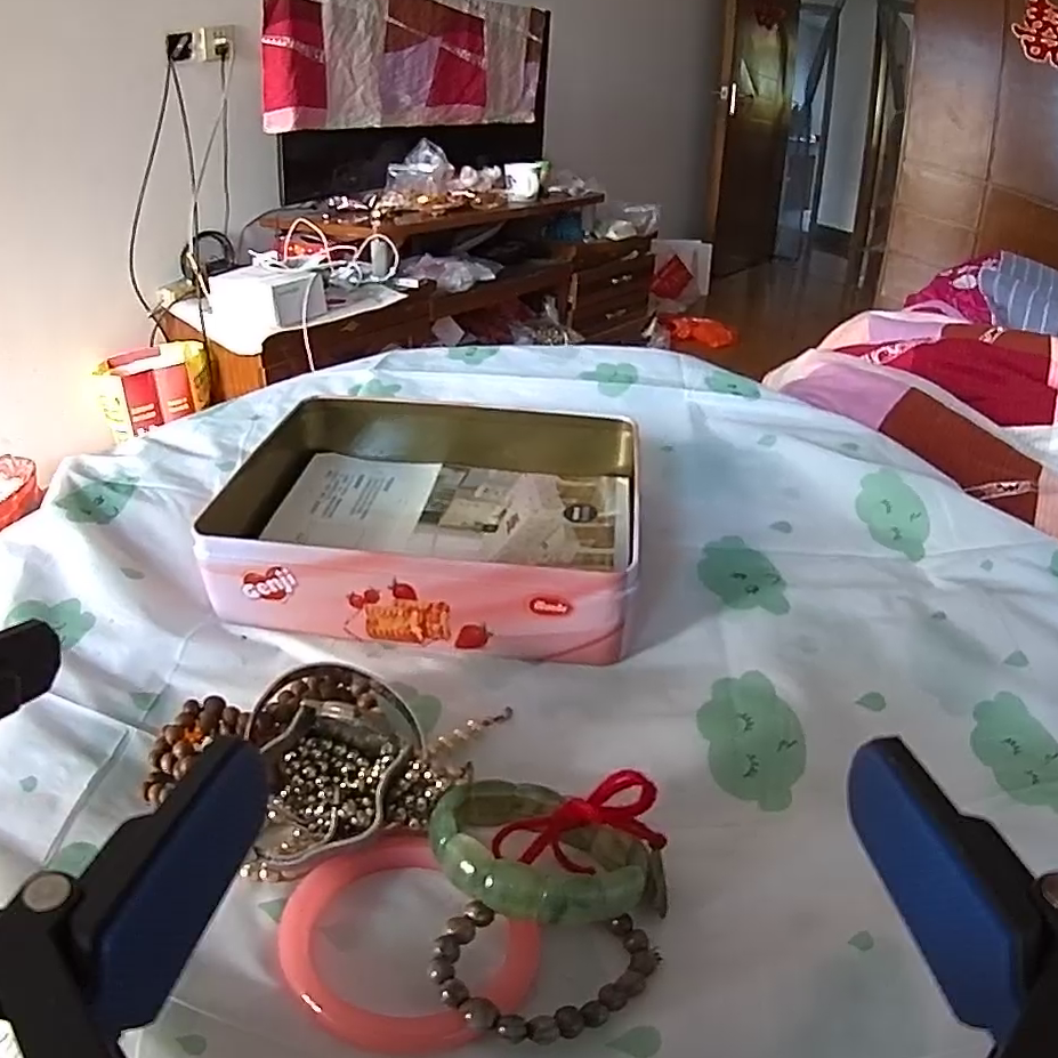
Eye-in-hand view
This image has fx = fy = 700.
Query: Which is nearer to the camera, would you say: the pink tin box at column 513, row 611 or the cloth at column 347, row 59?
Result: It looks like the pink tin box is nearer.
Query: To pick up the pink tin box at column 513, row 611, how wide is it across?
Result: About 21.4 centimetres.
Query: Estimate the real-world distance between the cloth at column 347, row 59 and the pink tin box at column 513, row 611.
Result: About 155.6 centimetres, straight-line.
